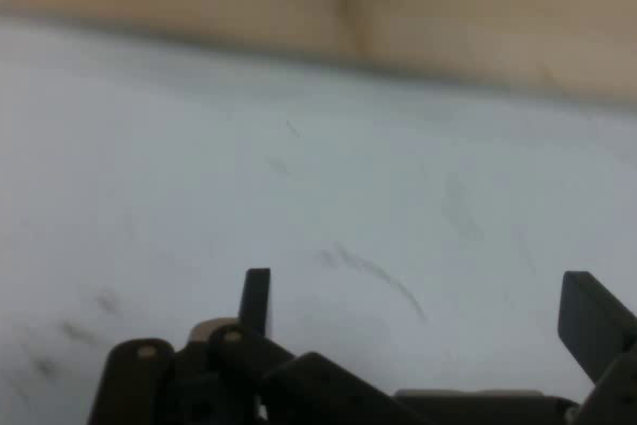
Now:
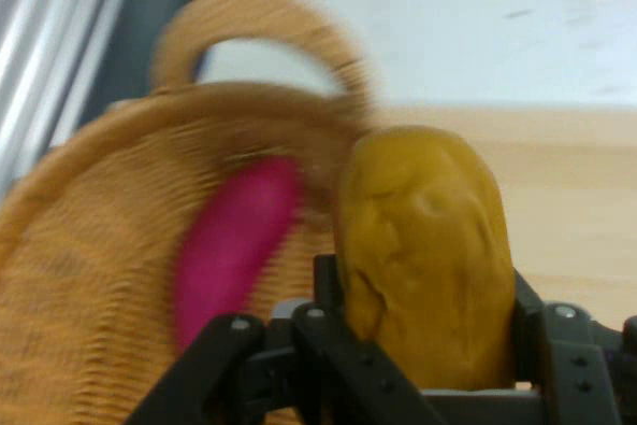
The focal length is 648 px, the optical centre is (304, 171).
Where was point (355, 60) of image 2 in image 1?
out of view
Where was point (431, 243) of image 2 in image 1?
out of view
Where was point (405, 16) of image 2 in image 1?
out of view
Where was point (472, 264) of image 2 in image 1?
out of view
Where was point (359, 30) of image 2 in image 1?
out of view
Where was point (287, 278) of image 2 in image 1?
out of view
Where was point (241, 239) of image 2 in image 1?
out of view
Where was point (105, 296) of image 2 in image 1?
out of view
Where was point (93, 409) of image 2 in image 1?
out of view
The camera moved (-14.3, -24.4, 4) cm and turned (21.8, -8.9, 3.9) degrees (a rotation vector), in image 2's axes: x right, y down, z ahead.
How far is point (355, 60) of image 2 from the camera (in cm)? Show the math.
Same point in image 1: out of view, so can't triangulate
Depth ≈ 28.8 cm
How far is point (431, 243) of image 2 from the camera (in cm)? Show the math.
Same point in image 1: out of view, so can't triangulate
Depth ≈ 13.5 cm
